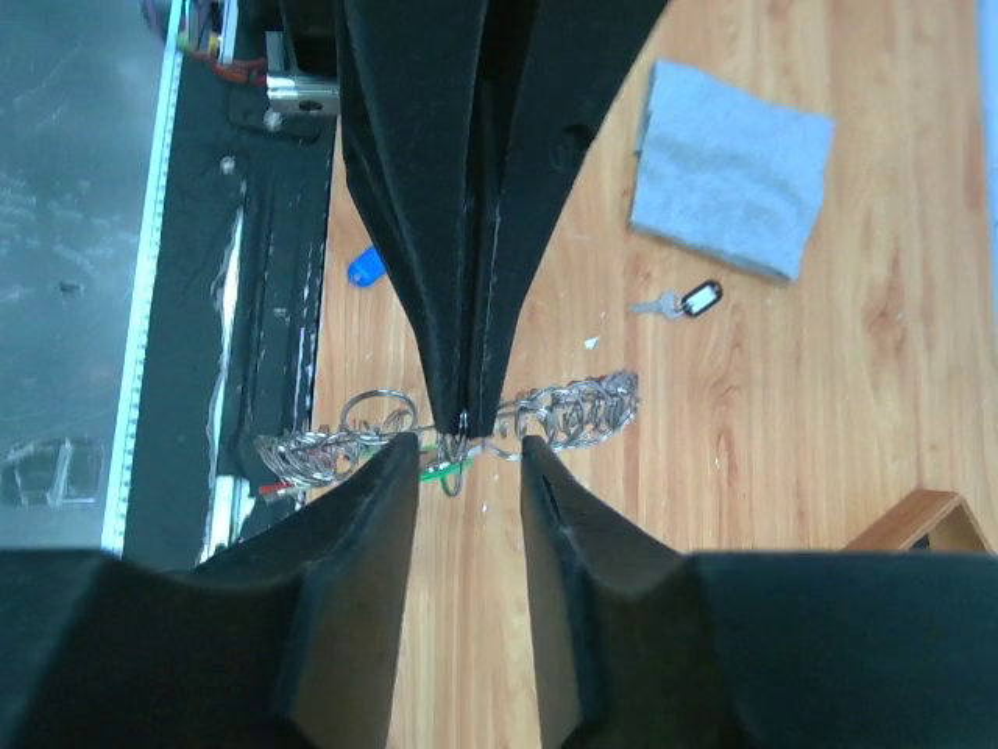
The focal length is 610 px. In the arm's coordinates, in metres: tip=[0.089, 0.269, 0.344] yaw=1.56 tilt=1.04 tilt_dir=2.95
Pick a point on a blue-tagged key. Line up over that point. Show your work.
Blue-tagged key: pixel (365, 269)
Spot straight below the gripper: (461, 450)
Gap right in the picture: about -0.004 m
Gap up in the picture: about 0.146 m
Picture right, in the arm's axes = (cos(yaw), sin(yaw)) = (cos(1.56), sin(1.56)) = (0.011, 1.000)
Picture up, in the arm's axes = (-sin(yaw), cos(yaw)) = (-1.000, 0.011)
Move = gap right * picture right + gap up * picture up = -0.004 * (0.011, 1.000) + 0.146 * (-1.000, 0.011) = (-0.146, -0.002) m
New position = tip + move = (0.089, 0.269) + (-0.146, -0.002) = (-0.057, 0.267) m
Distance to move = sqrt((-0.146)^2 + (-0.002)^2) = 0.146 m
Lined up to begin with (within 0.02 m)? 0.146 >= 0.02, so no
